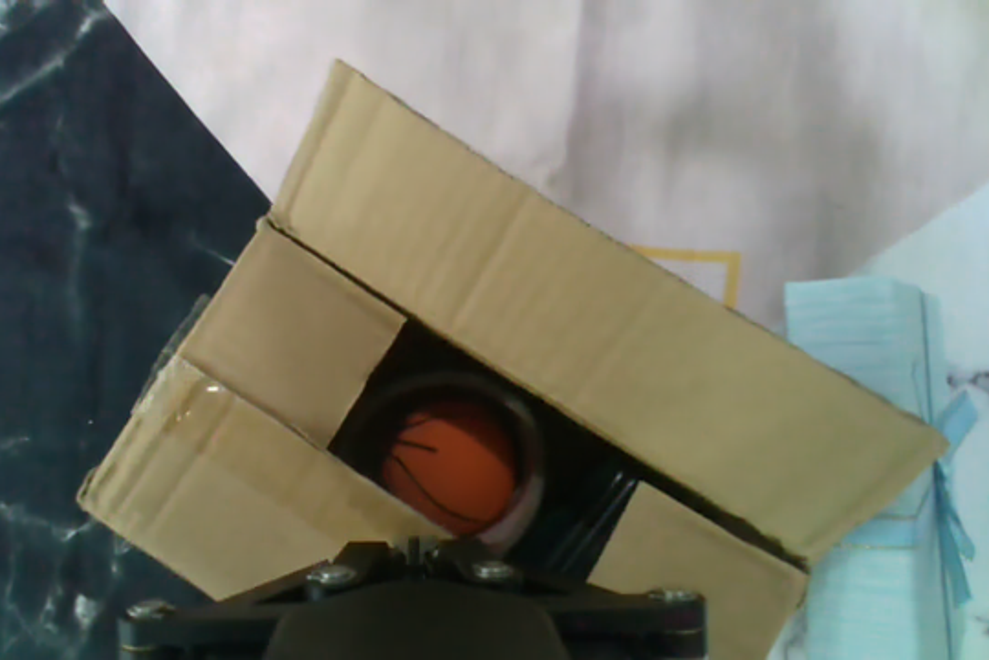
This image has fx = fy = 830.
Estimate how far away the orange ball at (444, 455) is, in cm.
34.5
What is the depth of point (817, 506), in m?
0.24
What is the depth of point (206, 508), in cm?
25.3
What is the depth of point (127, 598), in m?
0.40
